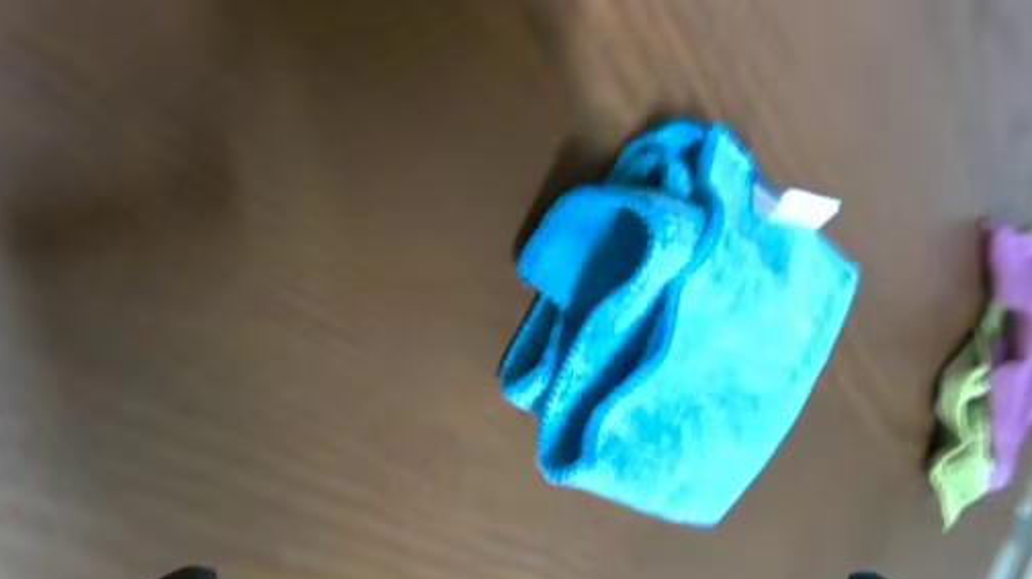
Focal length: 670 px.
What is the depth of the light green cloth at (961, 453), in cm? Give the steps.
Actual size ≈ 15.4 cm
Endpoints: (957, 519), (970, 335)
Apparent size = √((970 - 957)² + (519 - 335)²) = 184 px
Depth = focal length · actual size / apparent size = 670 · 15.4 / 184 = 56.1 cm
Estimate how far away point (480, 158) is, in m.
0.20
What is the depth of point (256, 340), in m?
0.17
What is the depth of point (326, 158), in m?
0.17
